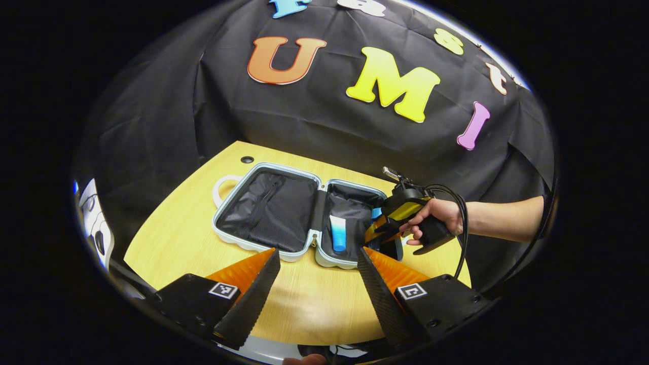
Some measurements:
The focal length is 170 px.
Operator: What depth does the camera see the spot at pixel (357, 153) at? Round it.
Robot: 64 cm
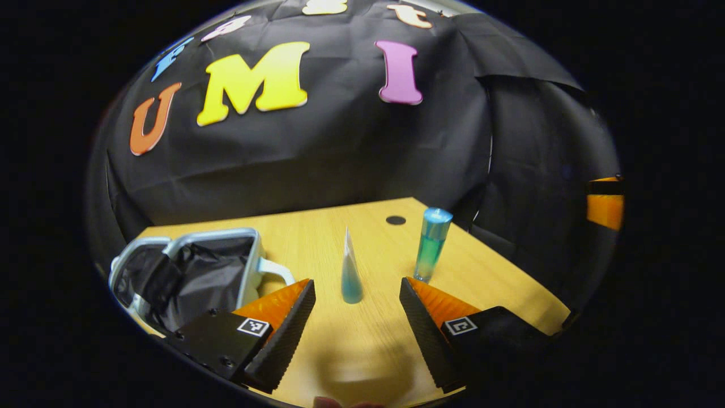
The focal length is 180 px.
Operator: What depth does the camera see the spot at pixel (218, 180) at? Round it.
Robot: 39 cm
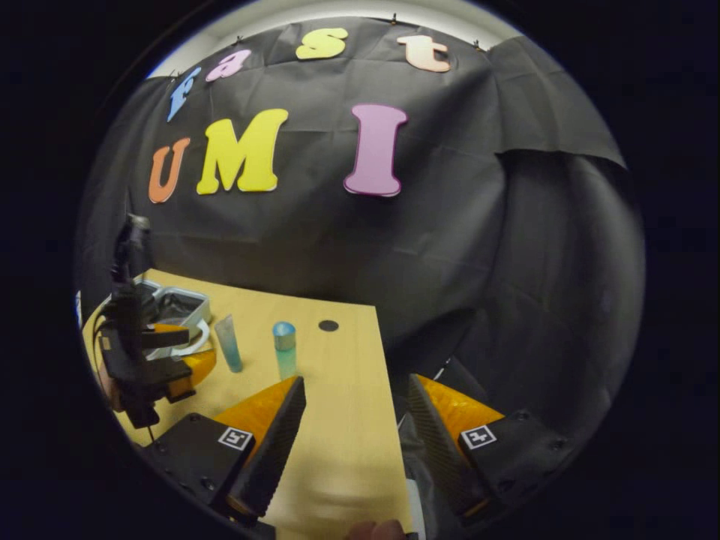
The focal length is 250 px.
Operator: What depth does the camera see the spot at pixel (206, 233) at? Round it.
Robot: 74 cm
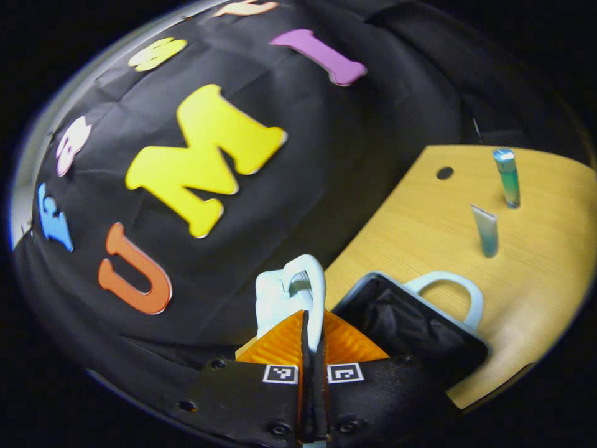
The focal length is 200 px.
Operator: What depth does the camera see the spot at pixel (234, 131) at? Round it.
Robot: 35 cm
